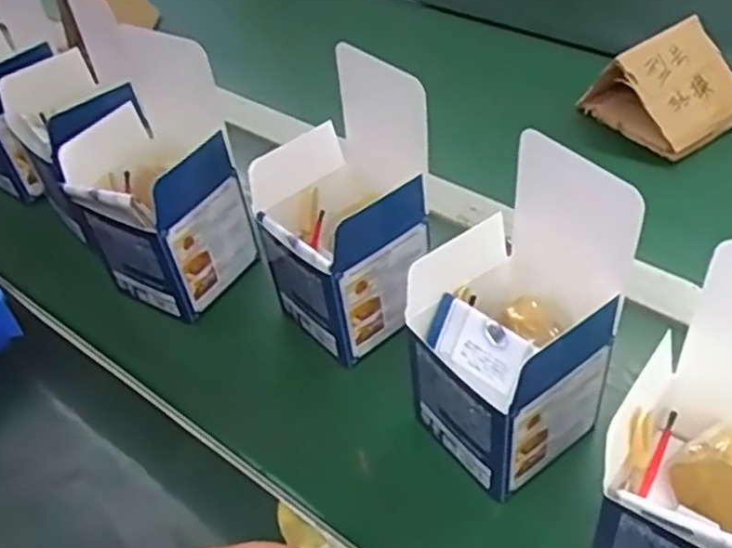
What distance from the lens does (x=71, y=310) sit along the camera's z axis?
62.4 cm

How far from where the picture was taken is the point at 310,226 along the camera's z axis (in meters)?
0.52

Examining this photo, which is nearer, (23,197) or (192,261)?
(192,261)

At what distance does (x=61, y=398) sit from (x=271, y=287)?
0.16 m

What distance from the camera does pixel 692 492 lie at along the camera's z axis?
0.34 m

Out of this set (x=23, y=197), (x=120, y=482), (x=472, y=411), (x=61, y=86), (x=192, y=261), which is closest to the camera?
(x=472, y=411)

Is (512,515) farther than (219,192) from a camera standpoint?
No

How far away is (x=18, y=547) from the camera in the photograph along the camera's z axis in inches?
18.20

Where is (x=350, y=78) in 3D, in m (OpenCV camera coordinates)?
(-0.010, -0.122, 0.458)

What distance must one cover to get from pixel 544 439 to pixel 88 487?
0.934 feet

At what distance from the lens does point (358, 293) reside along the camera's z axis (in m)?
0.47

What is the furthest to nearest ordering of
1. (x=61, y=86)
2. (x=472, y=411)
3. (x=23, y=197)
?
1. (x=23, y=197)
2. (x=61, y=86)
3. (x=472, y=411)

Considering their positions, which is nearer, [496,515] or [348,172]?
[496,515]

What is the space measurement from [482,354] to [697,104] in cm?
36.8

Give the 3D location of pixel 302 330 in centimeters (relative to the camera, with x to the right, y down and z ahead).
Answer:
(-4.4, 4.0, 52.4)

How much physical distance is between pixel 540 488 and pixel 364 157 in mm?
233

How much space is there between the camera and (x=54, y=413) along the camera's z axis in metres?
0.49

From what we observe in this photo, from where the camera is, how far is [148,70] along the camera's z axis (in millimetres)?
597

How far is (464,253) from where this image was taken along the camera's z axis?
411mm

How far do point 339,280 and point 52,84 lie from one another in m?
0.30

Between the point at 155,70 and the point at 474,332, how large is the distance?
0.36 metres

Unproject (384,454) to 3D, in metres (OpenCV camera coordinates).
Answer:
(0.012, 0.112, 0.457)

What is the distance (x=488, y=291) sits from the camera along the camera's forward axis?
1.471ft
